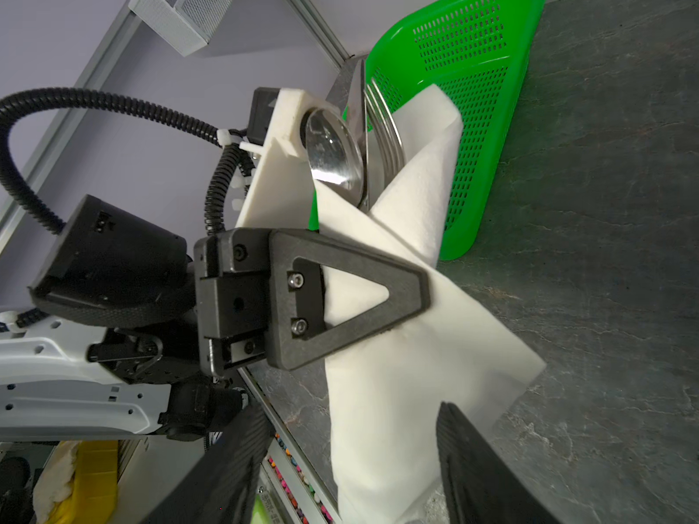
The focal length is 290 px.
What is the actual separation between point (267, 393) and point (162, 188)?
0.45m

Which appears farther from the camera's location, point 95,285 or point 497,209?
point 497,209

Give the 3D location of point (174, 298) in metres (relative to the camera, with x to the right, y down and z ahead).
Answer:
(-0.113, 0.022, 0.190)

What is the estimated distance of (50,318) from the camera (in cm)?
25.0

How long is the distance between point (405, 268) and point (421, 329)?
25 mm

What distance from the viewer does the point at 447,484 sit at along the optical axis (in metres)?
0.09

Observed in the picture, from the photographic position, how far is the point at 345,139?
0.470ft

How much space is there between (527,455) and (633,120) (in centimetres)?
33.2

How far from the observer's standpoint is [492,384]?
124 mm

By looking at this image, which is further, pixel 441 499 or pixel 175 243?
pixel 441 499

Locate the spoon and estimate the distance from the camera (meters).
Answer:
[334, 153], 0.145 meters

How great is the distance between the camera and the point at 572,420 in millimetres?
257

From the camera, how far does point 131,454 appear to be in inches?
28.21

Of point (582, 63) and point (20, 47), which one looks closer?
point (582, 63)

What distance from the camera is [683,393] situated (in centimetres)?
22.4

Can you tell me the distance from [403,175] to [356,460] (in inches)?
4.85

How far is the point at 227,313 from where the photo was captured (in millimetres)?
138

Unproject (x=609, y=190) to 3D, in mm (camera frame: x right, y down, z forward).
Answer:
(263, -68, 295)
